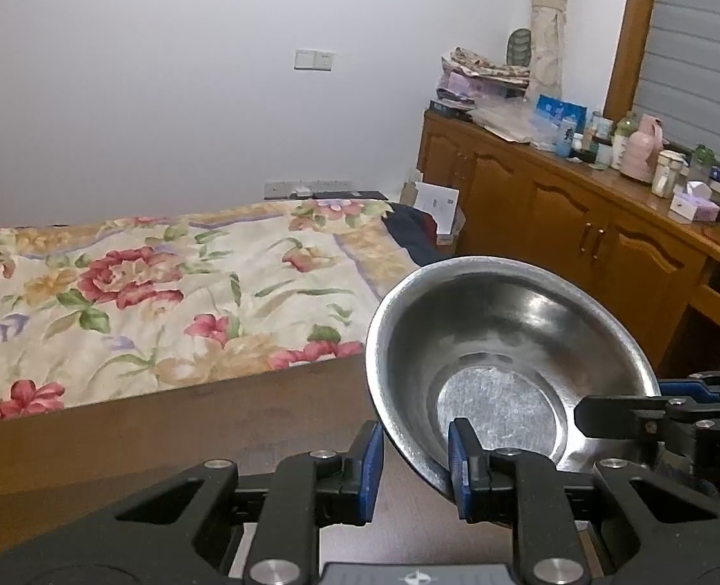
Range to the steel bowl at (498,339)?
[A] 69 centimeters [B] 22 centimeters [C] 39 centimeters
Answer:
B
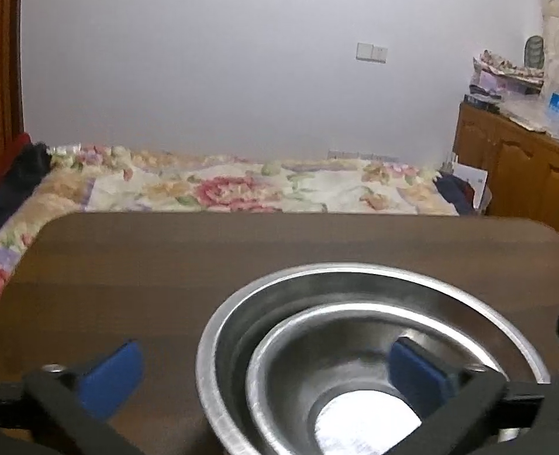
Range to the dark wood-grain table at (147,259)?
[A] 39 centimeters [B] 67 centimeters
Answer:
A
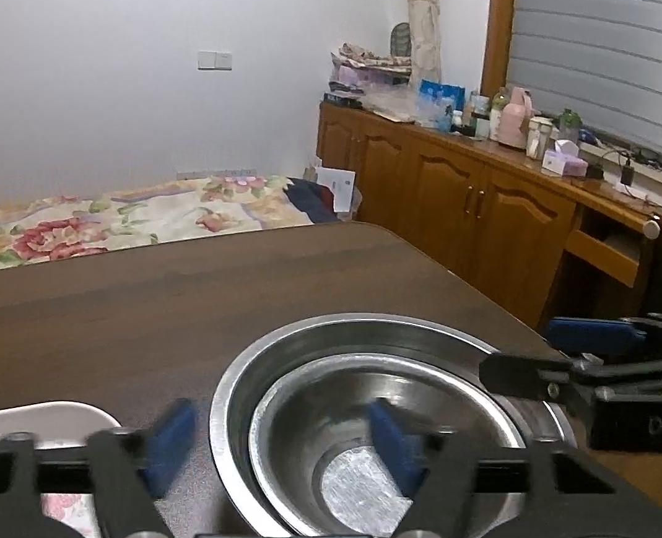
Range to the larger bowl at (275,361)?
[A] 21 centimeters [B] 38 centimeters
Answer:
A
